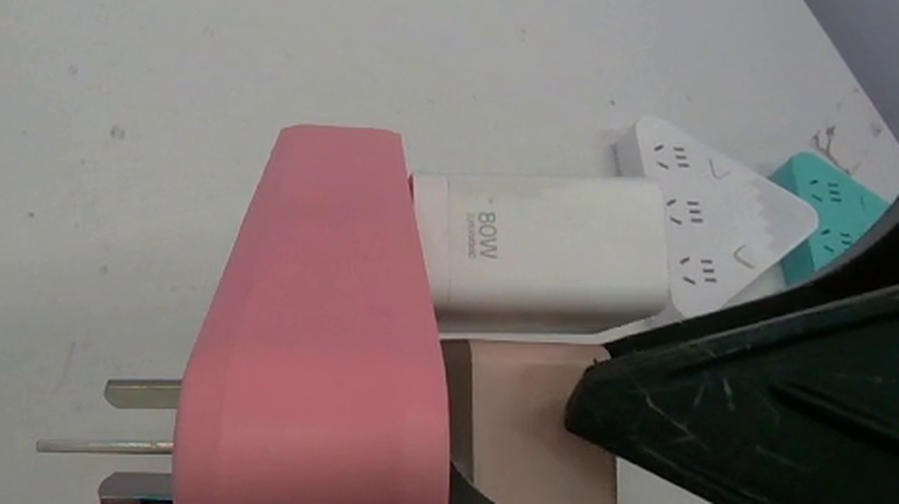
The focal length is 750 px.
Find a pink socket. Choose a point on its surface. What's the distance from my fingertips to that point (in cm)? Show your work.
Where the fingertips would meet: pixel (332, 440), depth ≈ 14.8 cm
Pink socket: pixel (315, 484), depth ≈ 8.3 cm
Forward = object depth - fingertip depth = 8.3 - 14.8 = -6.5 cm
Right of the fingertips ≈ 0.2 cm
Down from the fingertips ≈ -0.6 cm
Straight-line distance = √(forward² + right² + down²) = √((-6.5)² + 0.2² + (-0.6)²) = 6.5 cm
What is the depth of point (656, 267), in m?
0.16
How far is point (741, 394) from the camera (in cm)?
13.2
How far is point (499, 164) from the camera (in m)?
0.48
